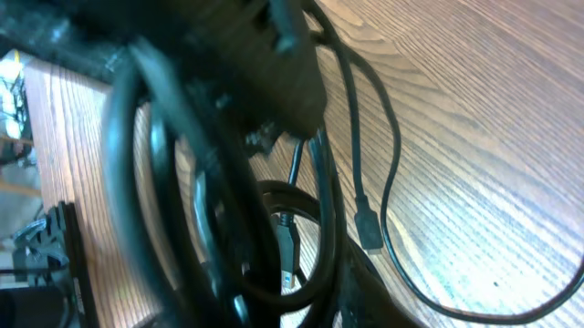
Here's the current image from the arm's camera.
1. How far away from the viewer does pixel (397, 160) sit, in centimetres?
30.6 centimetres
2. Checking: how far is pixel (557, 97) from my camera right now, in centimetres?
27.4 centimetres
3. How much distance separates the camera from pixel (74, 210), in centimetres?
44.4 centimetres
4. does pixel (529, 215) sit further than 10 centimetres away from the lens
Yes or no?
yes
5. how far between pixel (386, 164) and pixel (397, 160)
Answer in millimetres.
11 millimetres
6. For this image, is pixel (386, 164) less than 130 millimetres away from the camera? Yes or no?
no
